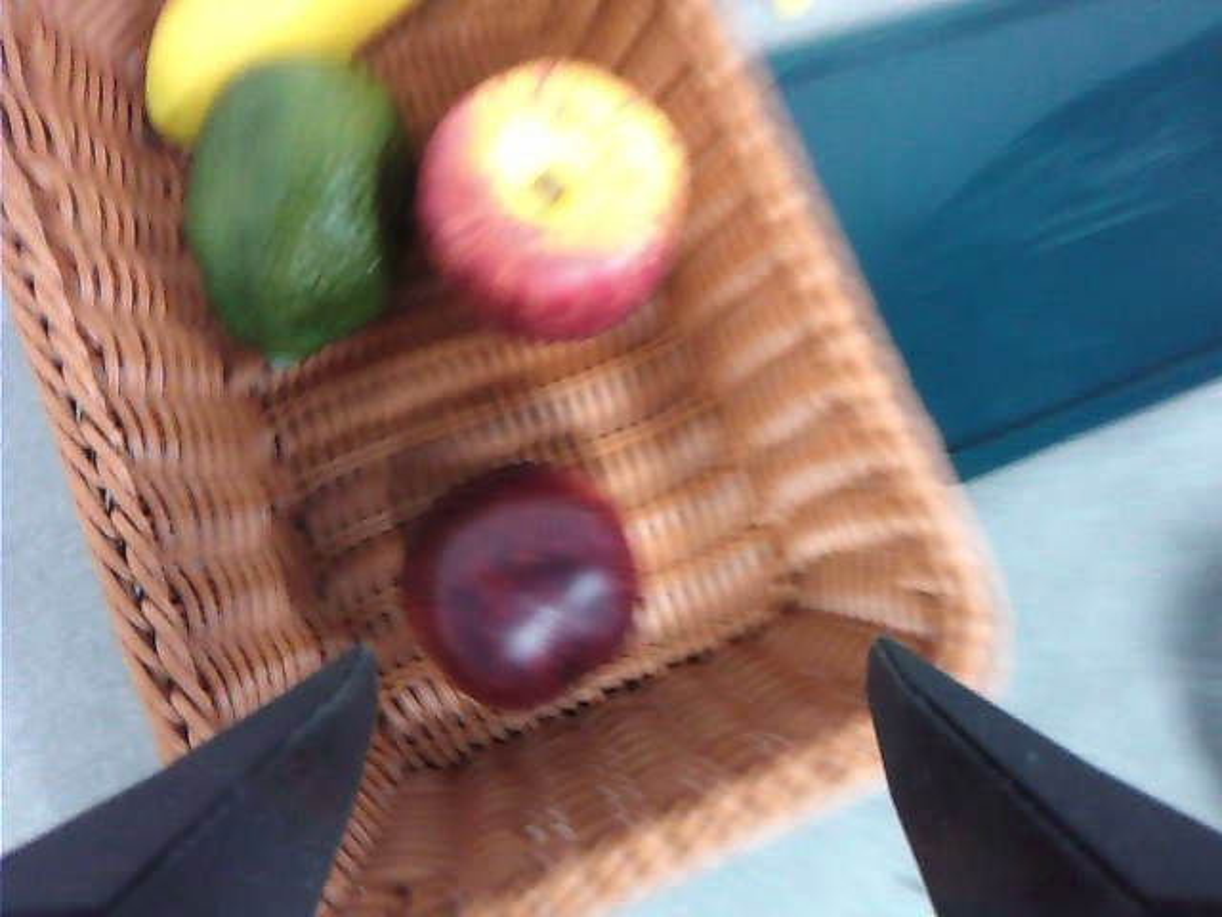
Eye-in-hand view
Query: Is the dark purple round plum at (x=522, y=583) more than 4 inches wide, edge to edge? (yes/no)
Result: No
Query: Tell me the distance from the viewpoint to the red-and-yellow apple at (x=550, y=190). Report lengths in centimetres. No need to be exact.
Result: 21 centimetres
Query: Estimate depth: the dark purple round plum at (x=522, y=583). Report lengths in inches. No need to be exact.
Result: 8 inches
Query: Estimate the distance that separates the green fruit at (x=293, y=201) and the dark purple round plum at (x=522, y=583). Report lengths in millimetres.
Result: 110 millimetres
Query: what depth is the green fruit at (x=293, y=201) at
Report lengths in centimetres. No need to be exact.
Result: 21 centimetres
